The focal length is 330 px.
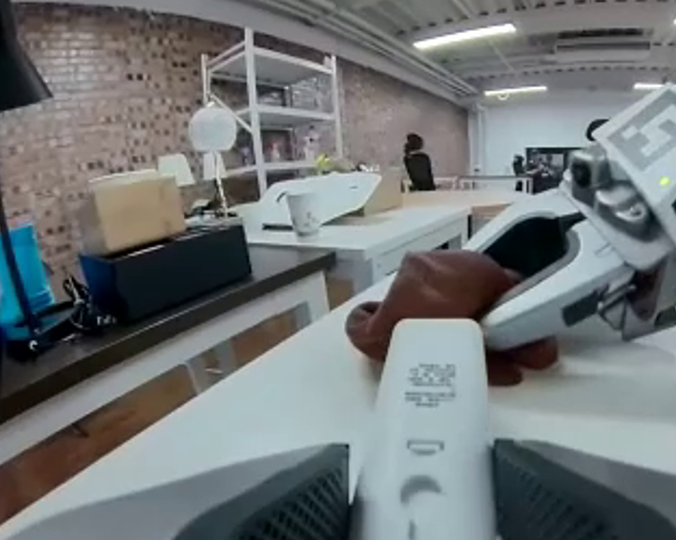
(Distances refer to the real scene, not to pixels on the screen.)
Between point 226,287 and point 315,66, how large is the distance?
2.71m

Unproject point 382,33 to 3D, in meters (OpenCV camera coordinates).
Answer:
(0.398, -2.703, 3.293)

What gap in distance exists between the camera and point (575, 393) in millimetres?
154

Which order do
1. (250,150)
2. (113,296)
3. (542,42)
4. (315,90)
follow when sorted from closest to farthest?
(113,296), (250,150), (315,90), (542,42)

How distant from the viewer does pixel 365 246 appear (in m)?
0.60

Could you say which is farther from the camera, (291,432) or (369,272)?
(369,272)

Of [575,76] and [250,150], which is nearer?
[250,150]

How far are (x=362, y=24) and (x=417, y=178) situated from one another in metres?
1.80

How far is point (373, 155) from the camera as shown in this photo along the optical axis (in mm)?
4366

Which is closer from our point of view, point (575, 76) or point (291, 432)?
point (291, 432)

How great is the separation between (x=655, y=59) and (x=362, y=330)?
257.41 inches

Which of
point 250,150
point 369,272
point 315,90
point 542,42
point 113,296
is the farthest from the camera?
point 542,42

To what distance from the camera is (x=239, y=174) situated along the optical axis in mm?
2587

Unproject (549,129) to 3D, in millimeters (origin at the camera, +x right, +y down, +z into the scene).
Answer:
(3580, -2555, 4735)

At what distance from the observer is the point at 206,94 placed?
241.8 cm

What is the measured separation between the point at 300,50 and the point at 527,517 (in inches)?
156.40

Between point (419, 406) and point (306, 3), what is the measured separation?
3619 millimetres

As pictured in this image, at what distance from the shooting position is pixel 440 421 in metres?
0.10

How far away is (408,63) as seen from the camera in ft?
14.32

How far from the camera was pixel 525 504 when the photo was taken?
65mm

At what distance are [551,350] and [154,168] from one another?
9.070 feet

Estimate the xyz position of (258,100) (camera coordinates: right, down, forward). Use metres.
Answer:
(-0.770, -1.552, 2.909)

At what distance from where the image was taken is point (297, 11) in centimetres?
279.2
